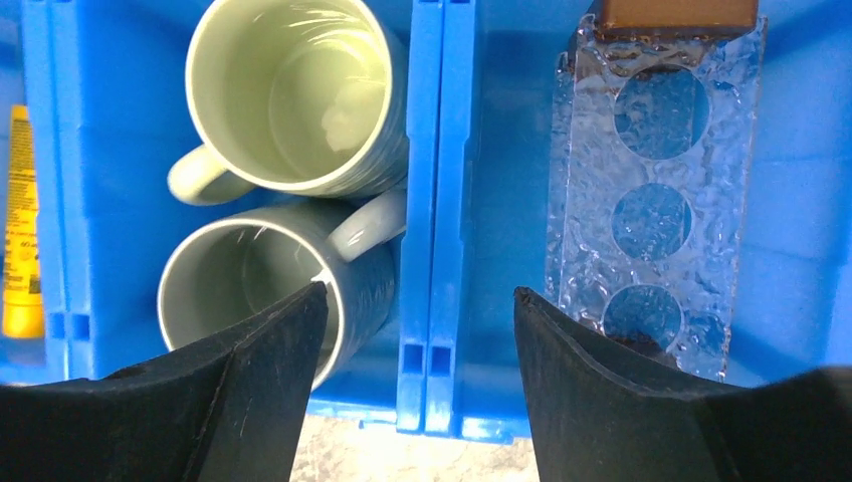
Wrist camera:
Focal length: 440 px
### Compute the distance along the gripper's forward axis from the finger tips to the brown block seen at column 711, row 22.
9.4 centimetres

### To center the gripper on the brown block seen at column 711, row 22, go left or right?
right

